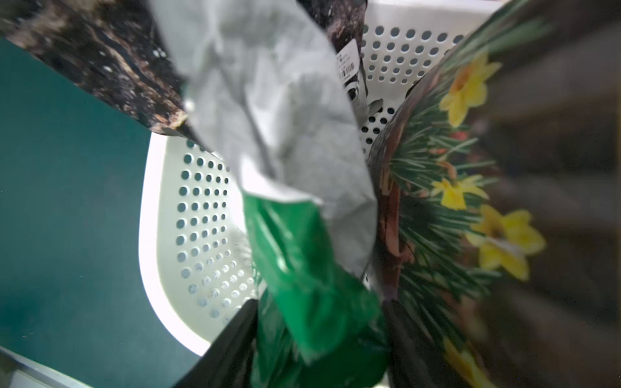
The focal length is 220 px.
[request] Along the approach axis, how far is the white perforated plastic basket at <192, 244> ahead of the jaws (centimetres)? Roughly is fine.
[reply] about 7 centimeters
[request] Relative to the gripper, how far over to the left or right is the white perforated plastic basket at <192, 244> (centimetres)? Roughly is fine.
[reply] left by 10 centimeters
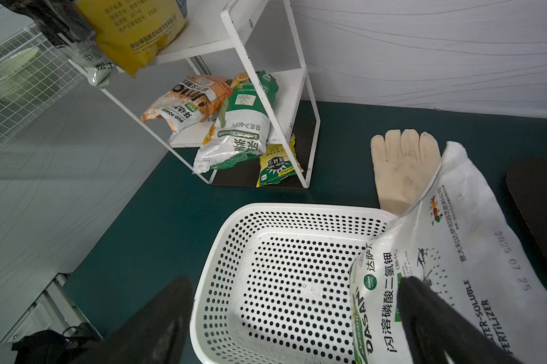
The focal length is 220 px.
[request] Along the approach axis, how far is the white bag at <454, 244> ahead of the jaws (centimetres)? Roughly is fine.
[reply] about 8 centimeters
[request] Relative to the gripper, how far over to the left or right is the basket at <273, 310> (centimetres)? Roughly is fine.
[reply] left by 3 centimeters
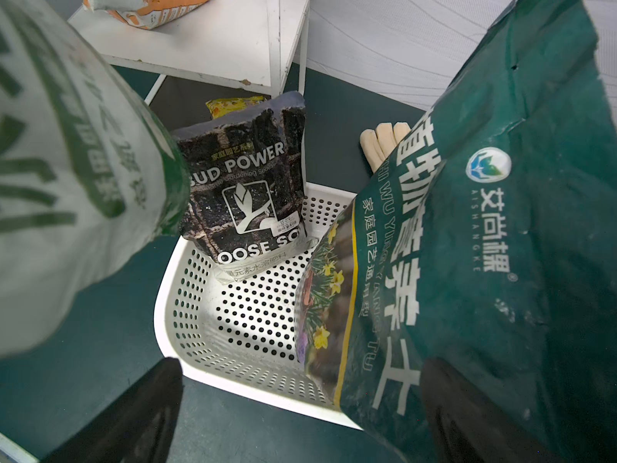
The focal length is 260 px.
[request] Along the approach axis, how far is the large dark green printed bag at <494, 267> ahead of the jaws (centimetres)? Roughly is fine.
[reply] about 3 centimeters
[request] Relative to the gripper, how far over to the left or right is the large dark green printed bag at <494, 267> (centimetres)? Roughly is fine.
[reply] right by 8 centimeters
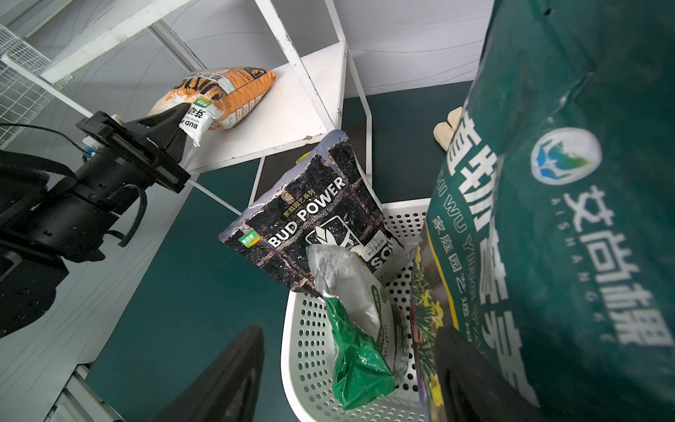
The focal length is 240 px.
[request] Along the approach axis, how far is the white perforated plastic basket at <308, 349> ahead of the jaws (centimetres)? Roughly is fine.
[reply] about 15 centimeters
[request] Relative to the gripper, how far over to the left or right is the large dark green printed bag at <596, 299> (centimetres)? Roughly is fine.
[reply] right by 7 centimeters
